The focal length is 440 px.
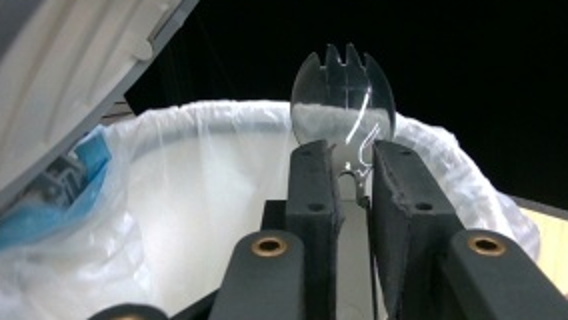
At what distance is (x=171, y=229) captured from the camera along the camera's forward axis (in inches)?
11.19

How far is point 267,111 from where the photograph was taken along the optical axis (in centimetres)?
28.3

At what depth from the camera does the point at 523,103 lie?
1.15 metres

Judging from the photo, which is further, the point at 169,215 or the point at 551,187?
the point at 551,187

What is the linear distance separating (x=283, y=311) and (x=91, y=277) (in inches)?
7.22

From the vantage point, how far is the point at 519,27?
1045 millimetres

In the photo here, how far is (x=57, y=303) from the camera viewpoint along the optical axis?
18.9 cm

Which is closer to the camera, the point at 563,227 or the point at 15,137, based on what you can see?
the point at 15,137

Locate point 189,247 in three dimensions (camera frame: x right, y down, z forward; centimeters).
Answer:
(-6.2, 5.7, 29.5)

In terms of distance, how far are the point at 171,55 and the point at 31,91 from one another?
5.115ft

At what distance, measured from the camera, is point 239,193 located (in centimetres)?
30.9

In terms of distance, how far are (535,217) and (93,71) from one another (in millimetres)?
532

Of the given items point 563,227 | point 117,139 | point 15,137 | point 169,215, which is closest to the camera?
point 15,137

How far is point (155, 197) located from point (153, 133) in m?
0.04

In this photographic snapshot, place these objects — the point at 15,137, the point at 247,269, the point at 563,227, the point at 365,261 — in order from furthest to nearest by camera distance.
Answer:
the point at 563,227 → the point at 15,137 → the point at 365,261 → the point at 247,269

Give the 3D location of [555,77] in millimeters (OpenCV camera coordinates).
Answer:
(706, -216, 1071)

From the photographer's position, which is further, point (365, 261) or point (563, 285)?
point (563, 285)

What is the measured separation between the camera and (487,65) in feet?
3.74

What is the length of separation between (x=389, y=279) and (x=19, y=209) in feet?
0.57

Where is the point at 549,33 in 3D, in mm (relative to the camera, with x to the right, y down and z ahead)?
(657, -315, 1016)

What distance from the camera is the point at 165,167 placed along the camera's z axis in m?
0.28

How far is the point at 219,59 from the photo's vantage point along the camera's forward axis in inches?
63.97

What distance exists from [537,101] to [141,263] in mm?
1189
